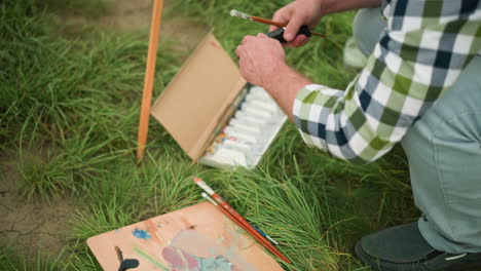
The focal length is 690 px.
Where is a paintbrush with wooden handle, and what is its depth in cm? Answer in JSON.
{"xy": [265, 21], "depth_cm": 135.3}
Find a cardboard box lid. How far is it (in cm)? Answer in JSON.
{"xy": [198, 97], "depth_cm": 155.3}
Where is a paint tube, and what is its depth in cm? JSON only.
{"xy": [251, 118], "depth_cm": 163.7}
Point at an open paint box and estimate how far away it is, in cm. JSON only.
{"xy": [218, 111], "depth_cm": 160.0}
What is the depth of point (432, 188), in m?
1.236
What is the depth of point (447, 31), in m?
1.045
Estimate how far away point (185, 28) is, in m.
1.843
